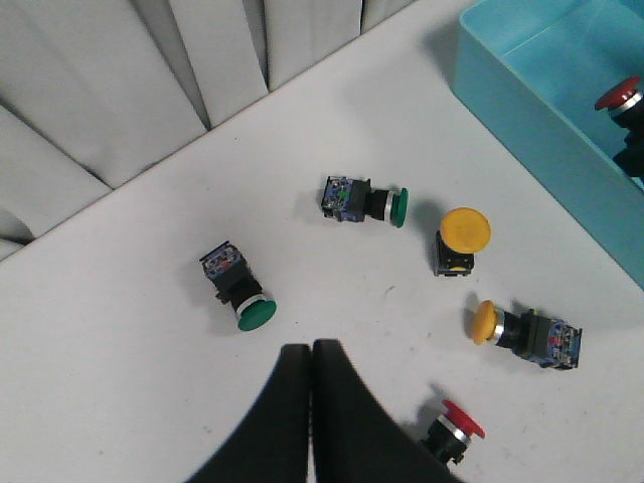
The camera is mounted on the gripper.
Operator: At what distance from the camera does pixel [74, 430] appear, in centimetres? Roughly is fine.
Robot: 42 cm, roughly.
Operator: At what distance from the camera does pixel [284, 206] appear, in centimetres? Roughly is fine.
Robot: 49 cm, roughly.
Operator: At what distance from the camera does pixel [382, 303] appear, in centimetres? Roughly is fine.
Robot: 45 cm, roughly.
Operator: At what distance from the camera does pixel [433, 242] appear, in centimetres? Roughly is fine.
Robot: 47 cm, roughly.
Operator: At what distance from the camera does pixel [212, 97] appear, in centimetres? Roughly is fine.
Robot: 48 cm, roughly.
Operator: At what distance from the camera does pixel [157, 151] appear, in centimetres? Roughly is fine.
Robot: 50 cm, roughly.
